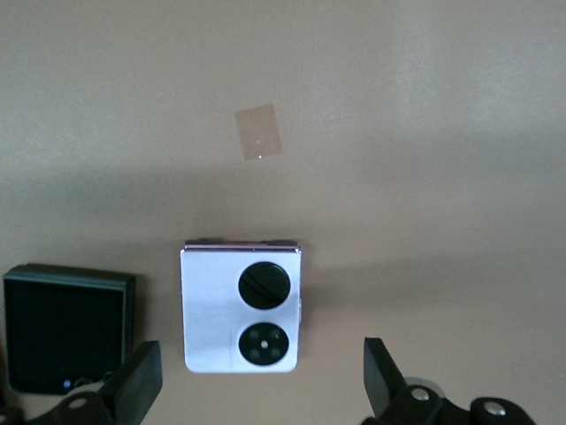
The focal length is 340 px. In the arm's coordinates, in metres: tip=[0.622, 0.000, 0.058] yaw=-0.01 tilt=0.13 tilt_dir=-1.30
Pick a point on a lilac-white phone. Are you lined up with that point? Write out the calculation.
Lilac-white phone: at (240, 306)
Spot straight below the gripper: (266, 299)
Gap right in the image ~ -0.016 m
Gap up in the image ~ -0.004 m
Image right, in the arm's axes = (cos(yaw), sin(yaw)) = (cos(-0.01), sin(-0.01)) = (1.000, -0.010)
Image up, in the arm's axes = (-sin(yaw), cos(yaw)) = (0.010, 1.000)
Move = gap right * image right + gap up * image up = -0.016 * (1.000, -0.010) + (-0.004) * (0.010, 1.000) = (-0.016, -0.004) m
Goal = tip + move = (0.622, 0.000) + (-0.016, -0.004) = (0.606, -0.004) m
Distance to move = sqrt((-0.016)**2 + (-0.004)**2) = 0.016 m
Lined up (within 0.02 m)? 0.016 < 0.02, so yes
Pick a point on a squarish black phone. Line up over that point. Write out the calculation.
Squarish black phone: at (67, 326)
Spot straight below the gripper: (266, 299)
Gap right in the image ~ -0.126 m
Gap up in the image ~ -0.014 m
Image right, in the arm's axes = (cos(yaw), sin(yaw)) = (cos(-0.01), sin(-0.01)) = (1.000, -0.010)
Image up, in the arm's axes = (-sin(yaw), cos(yaw)) = (0.010, 1.000)
Move = gap right * image right + gap up * image up = -0.126 * (1.000, -0.010) + (-0.014) * (0.010, 1.000) = (-0.126, -0.013) m
Goal = tip + move = (0.622, 0.000) + (-0.126, -0.013) = (0.496, -0.013) m
Distance to move = sqrt((-0.126)**2 + (-0.013)**2) = 0.127 m
Lined up to begin with (within 0.02 m)? 0.127 >= 0.02, so no
